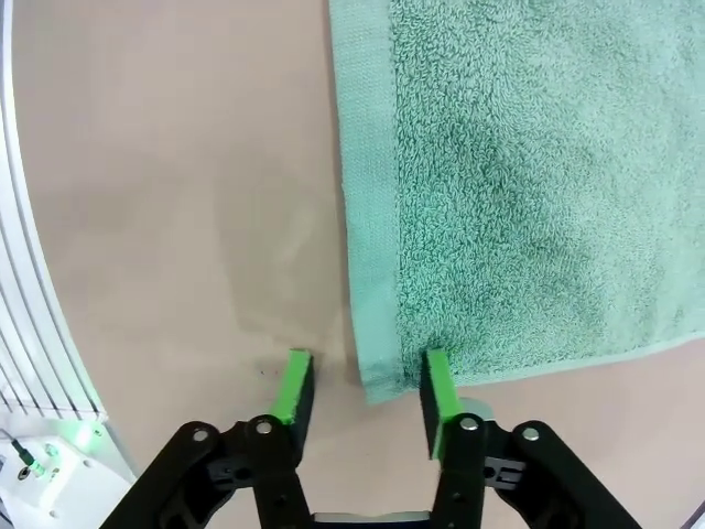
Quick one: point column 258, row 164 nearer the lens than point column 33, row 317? Yes
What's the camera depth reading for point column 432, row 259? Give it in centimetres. 13.8 cm
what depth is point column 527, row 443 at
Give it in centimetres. 9.4 cm
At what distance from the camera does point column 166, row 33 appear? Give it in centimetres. 10.0 cm
